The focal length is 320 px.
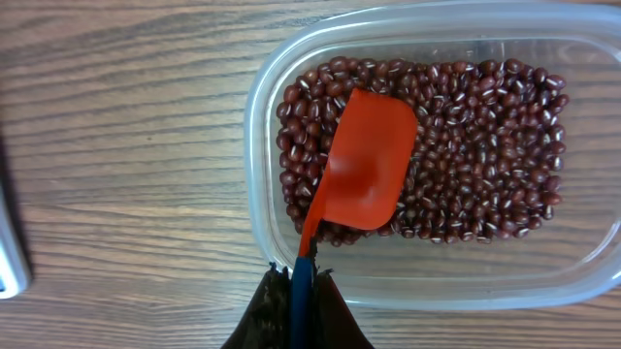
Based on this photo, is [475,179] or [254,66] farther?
[254,66]

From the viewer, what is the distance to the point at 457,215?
0.546 feet

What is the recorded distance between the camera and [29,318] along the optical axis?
0.233m

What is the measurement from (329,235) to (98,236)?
16.2 cm

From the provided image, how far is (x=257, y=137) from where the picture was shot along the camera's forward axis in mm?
192

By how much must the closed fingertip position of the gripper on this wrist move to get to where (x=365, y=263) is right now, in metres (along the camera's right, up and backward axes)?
(0.038, -0.025, -0.113)

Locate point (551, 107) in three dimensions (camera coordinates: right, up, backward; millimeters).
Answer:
(116, 31, -148)

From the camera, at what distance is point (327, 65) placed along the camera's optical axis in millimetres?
155

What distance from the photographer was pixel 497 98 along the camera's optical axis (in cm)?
15.6

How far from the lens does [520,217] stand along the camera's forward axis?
0.157 m

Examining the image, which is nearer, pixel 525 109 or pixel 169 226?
pixel 525 109

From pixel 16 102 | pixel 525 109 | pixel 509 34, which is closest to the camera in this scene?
pixel 525 109

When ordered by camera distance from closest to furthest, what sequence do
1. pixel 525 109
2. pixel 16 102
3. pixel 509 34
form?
pixel 525 109
pixel 509 34
pixel 16 102

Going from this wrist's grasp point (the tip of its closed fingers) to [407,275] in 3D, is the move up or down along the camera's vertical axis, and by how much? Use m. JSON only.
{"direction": "down", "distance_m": 0.033}

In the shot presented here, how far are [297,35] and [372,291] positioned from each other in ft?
0.554

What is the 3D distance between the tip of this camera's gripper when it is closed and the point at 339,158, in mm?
62

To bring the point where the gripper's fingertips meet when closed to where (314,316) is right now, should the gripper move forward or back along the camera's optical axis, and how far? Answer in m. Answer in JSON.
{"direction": "back", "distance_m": 0.021}

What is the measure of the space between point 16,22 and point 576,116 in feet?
1.102

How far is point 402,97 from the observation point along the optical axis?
156 millimetres

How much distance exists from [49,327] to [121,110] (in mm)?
177

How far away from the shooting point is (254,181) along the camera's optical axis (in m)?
0.198

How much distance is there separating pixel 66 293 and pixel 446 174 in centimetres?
27.0

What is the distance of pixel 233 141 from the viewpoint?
0.643 ft

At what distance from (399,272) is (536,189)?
9.4cm

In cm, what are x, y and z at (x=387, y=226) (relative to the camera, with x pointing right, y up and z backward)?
(4.4, -2.9, -17.3)

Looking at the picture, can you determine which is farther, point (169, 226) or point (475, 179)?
point (169, 226)

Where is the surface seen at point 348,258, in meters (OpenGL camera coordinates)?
(0.027, -0.056, -0.207)
